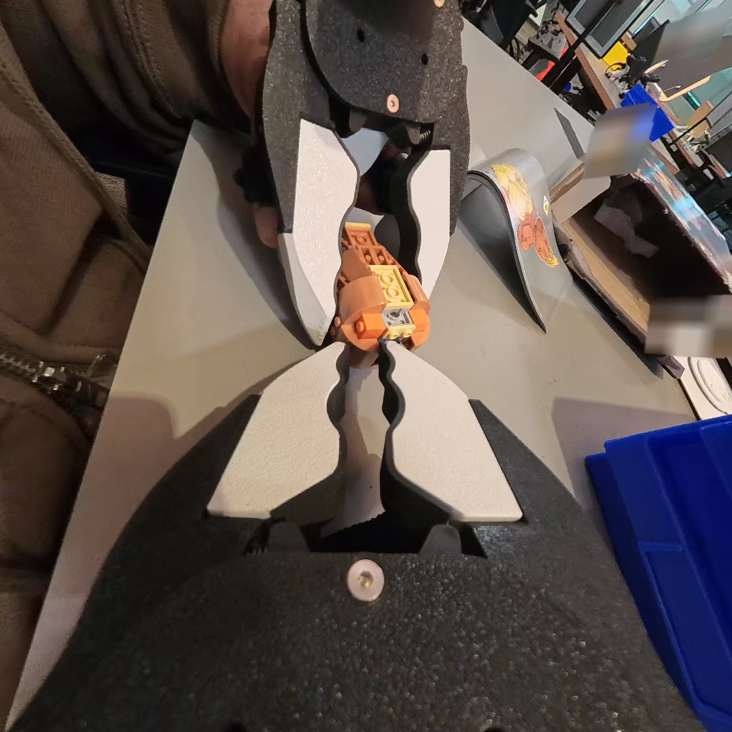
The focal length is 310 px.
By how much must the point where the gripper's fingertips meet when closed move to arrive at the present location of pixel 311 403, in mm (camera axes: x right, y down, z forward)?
(-16, 20, -53)

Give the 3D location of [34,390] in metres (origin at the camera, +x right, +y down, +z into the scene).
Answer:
(-0.111, 0.008, 0.103)

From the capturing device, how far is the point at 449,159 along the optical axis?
15.2 centimetres

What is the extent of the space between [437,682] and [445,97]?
0.189 m

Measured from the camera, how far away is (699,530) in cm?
17.5

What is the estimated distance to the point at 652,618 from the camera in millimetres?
192

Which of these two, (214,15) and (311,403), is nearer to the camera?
(311,403)

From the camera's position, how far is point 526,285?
0.894ft

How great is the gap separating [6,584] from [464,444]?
0.141 meters

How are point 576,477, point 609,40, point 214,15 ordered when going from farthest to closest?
1. point 609,40
2. point 576,477
3. point 214,15

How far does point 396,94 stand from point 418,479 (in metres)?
0.147

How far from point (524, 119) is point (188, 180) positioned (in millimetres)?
570

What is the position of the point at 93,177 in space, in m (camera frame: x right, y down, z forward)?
(-0.110, -0.076, 0.123)

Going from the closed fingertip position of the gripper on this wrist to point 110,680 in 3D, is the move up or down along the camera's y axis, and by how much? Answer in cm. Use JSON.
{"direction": "down", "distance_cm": 4.9}

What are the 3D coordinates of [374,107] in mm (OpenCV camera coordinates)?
(3, -103, 123)

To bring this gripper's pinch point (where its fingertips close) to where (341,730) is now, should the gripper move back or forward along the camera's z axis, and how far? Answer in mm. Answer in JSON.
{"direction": "back", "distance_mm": 108}

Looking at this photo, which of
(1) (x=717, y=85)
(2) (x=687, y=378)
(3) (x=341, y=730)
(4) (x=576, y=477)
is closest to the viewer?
(3) (x=341, y=730)

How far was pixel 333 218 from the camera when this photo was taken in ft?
0.436

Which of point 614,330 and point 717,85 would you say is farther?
point 717,85

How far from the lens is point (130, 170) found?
26.6 cm

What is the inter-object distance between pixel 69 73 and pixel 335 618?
291 mm

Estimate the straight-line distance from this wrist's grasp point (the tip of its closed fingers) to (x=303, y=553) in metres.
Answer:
0.099

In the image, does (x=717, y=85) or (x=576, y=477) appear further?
(x=717, y=85)

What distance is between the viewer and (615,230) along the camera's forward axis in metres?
0.478

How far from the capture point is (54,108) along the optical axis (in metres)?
0.186

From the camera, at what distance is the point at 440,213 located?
0.160 metres

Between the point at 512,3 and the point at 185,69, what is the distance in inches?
93.07
